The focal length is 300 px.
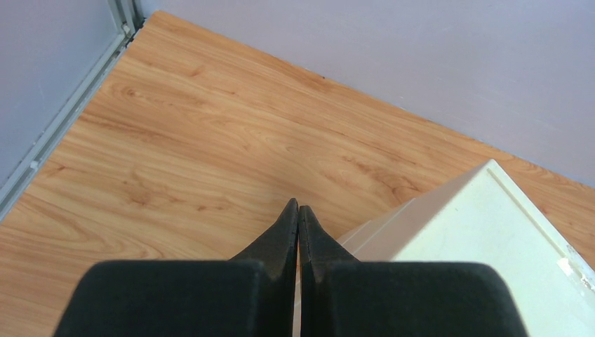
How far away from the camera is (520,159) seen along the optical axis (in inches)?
21.44

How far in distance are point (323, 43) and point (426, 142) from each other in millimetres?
230

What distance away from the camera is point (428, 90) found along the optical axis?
46.4cm

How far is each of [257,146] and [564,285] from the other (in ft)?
1.102

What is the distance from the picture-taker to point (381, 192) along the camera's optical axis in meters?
0.438

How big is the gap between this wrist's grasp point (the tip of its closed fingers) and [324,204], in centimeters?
26.0

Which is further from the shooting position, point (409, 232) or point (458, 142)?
point (458, 142)

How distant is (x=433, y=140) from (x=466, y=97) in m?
0.083

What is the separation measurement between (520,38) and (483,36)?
4.1 cm

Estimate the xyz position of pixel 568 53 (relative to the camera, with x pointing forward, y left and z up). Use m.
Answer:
(0.363, -0.322, 0.143)

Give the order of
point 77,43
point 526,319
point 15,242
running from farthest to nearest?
point 77,43, point 15,242, point 526,319

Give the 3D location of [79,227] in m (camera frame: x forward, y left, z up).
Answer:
(0.319, 0.238, -0.060)

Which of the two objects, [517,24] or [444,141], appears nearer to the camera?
[517,24]

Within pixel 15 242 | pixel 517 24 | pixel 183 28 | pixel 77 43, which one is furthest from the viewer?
pixel 183 28

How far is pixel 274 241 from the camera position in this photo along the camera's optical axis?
0.095 meters

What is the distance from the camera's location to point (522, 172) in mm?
533

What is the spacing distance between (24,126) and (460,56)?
0.552 meters

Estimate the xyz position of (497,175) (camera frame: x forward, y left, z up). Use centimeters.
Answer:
(17.8, -11.5, -0.2)

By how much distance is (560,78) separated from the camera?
0.393 m

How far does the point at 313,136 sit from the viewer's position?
0.443 meters

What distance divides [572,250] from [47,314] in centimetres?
42.4

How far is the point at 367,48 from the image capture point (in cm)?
42.6

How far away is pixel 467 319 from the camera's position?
0.031m

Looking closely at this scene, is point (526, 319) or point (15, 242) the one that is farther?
point (15, 242)

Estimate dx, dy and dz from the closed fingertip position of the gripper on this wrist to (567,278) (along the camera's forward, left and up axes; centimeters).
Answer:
(1.6, -14.7, -4.0)

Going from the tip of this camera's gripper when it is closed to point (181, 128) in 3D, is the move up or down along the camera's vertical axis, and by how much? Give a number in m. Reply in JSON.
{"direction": "up", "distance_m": 0.074}

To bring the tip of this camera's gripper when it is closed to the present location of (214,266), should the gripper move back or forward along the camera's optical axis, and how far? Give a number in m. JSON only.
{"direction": "back", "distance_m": 0.115}
